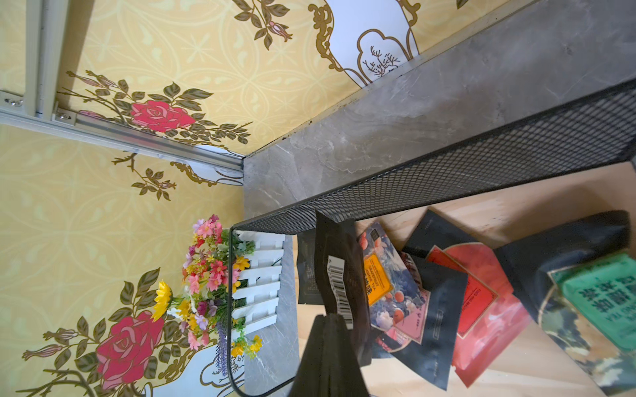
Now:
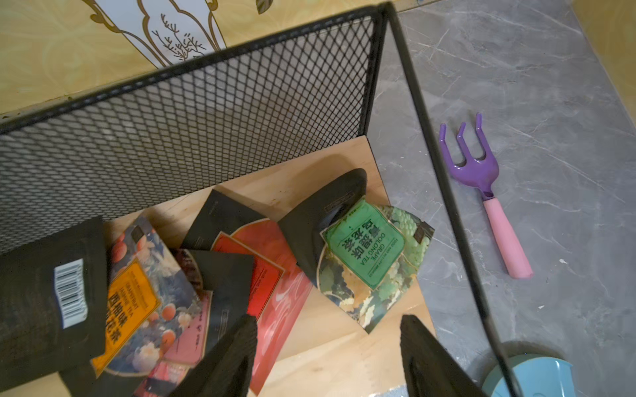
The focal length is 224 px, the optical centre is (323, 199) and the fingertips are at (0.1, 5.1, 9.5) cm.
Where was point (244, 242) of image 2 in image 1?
[456, 259]
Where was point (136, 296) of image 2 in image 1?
[376, 277]
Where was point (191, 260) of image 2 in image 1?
[412, 263]
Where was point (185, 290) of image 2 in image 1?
[411, 285]
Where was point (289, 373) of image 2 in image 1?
[493, 384]
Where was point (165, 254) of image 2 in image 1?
[395, 254]
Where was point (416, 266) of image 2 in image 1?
out of view
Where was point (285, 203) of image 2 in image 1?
[499, 230]
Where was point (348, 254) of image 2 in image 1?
[587, 304]
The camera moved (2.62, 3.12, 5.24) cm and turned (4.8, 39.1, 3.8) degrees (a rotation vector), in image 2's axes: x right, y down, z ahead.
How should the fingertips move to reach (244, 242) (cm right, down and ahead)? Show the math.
Same point in image 1: (456, 259)
Lens distortion: small
Corrected for the turn = (456, 259) rotated by (-4.8, -39.1, -3.8) degrees = (295, 267)
Disparity in x = 295 - 244 = 51 px
Pixels from centre = 295 - 323 = -28 px
Depth = (focal length * move right - pixels from centre * move ahead) / disparity = (224 * 2.62 - (-28) * 5.24) / 51 = (586.88 - (-146.72)) / 51 = 733.6 / 51 = 14.4 cm
Right of the camera ~ -5.1 cm
Down from the camera ~ 2.6 cm
Offset = (right, down, depth) - fingertips = (-5.1, 2.6, 14.4) - (0.1, 5.1, 9.5) = (-5.2, -2.5, 4.9) cm
Between the fingers? no
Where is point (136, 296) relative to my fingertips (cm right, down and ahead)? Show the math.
Same point in image 1: (376, 277)
Lens distortion: small
Corrected for the turn = (376, 277) rotated by (-4.8, -39.1, -3.8) degrees = (221, 307)
Disparity in x = 221 - 136 = 85 px
Pixels from centre = 221 - 323 = -102 px
Depth = (focal length * move right - pixels from centre * move ahead) / disparity = (224 * 2.62 - (-102) * 5.24) / 85 = (586.88 - (-534.48)) / 85 = 1121.36 / 85 = 13.2 cm
Right of the camera ~ -11.1 cm
Down from the camera ~ 5.3 cm
Offset = (right, down, depth) - fingertips = (-11.1, 5.3, 13.2) - (0.1, 5.1, 9.5) = (-11.2, 0.2, 3.7) cm
Between the fingers? no
